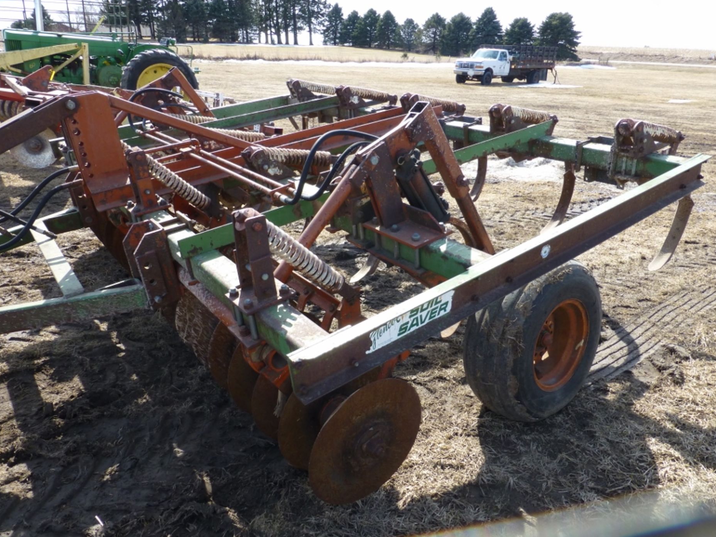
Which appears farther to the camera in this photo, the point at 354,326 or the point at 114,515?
the point at 114,515

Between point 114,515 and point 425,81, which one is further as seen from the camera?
point 425,81

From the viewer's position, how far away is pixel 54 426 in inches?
121

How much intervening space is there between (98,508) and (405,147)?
7.36 feet

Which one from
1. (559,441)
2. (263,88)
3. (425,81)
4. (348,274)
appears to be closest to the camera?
(559,441)

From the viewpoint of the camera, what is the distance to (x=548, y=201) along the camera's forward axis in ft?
22.2

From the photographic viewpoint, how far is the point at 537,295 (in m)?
2.74

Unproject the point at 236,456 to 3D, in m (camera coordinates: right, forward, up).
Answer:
(-0.62, 2.88, -0.96)

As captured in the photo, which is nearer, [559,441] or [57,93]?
[559,441]

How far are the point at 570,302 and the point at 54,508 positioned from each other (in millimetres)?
2716

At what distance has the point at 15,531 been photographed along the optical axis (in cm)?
245

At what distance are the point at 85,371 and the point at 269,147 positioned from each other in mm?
1890

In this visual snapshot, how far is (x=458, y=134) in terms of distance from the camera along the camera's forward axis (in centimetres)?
505

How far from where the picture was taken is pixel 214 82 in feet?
67.6

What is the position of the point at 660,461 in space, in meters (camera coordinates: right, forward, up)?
(1.52, 2.83, -0.97)

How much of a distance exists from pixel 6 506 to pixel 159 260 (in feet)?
4.28

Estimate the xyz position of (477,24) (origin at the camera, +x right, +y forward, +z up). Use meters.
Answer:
(11.92, 56.23, 24.27)

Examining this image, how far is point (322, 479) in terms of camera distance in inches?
89.0

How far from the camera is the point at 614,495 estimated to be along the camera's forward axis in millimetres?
2648

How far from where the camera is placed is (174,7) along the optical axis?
52347 mm

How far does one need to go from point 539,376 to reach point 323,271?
5.08 feet

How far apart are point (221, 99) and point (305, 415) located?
6.18 meters

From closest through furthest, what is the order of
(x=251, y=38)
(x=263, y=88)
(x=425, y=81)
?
(x=263, y=88)
(x=425, y=81)
(x=251, y=38)
